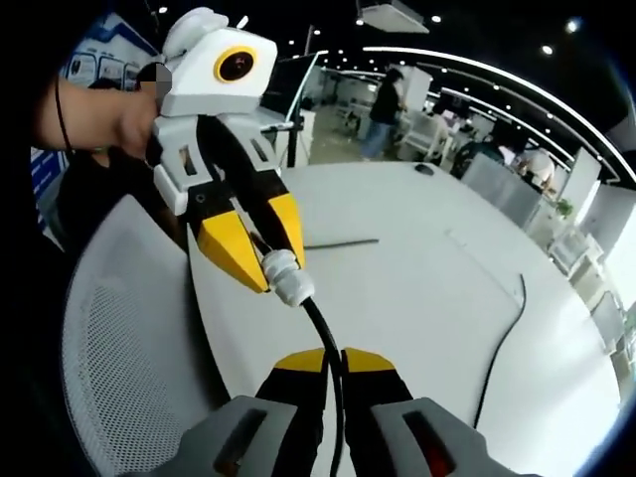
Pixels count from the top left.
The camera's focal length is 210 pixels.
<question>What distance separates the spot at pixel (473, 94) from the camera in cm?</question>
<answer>301.8 centimeters</answer>
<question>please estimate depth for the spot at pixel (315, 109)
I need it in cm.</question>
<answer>427.3 centimeters</answer>
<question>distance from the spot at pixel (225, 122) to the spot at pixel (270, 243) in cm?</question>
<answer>9.8 centimeters</answer>
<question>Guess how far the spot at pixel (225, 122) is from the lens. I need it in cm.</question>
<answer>12.2 centimeters</answer>
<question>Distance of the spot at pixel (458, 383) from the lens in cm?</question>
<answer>22.1 centimeters</answer>
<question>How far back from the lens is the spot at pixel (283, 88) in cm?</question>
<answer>52.5 centimeters</answer>
